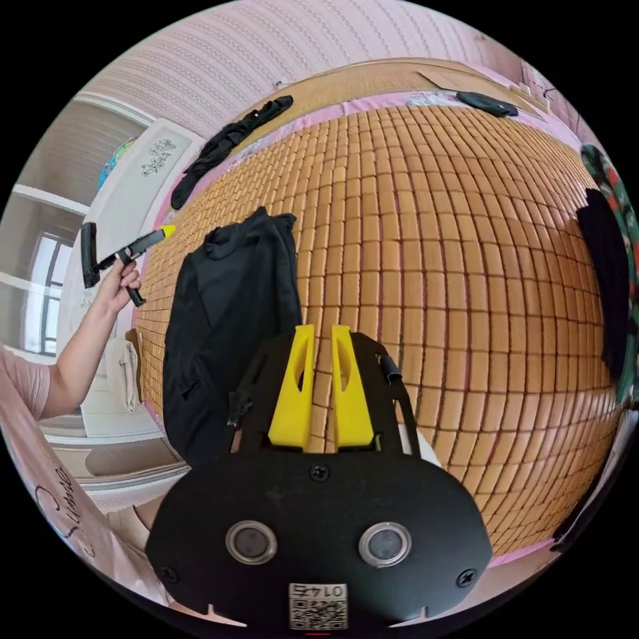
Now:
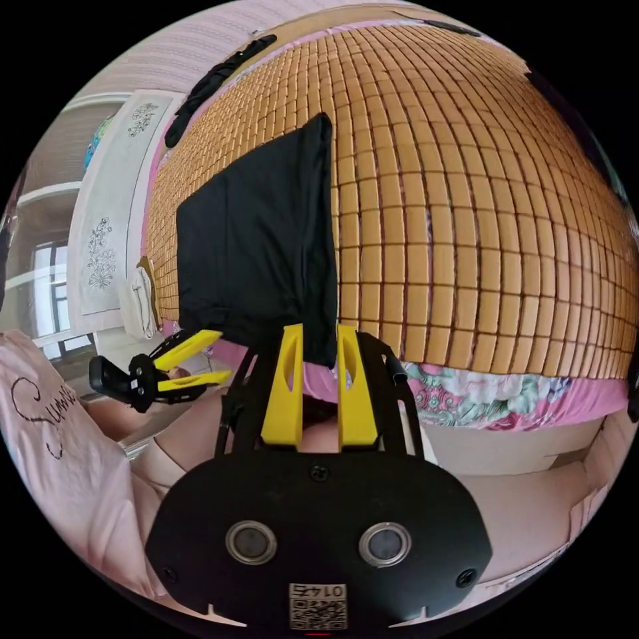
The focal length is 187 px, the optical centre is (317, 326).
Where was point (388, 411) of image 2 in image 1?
on the gripper
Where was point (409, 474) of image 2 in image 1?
on the gripper
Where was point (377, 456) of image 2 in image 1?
on the gripper
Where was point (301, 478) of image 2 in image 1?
on the gripper
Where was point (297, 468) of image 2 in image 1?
on the gripper
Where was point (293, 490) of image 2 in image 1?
on the gripper
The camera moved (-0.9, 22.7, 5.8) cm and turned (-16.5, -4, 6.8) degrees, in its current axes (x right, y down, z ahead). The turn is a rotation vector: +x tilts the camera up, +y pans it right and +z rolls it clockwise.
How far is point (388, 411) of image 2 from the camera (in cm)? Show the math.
Match in image 1: it moves with the camera, so can't triangulate
Depth by eye ~ 6.6 cm
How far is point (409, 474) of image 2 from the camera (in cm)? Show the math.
Match in image 1: it moves with the camera, so can't triangulate
Depth by eye ~ 4.1 cm
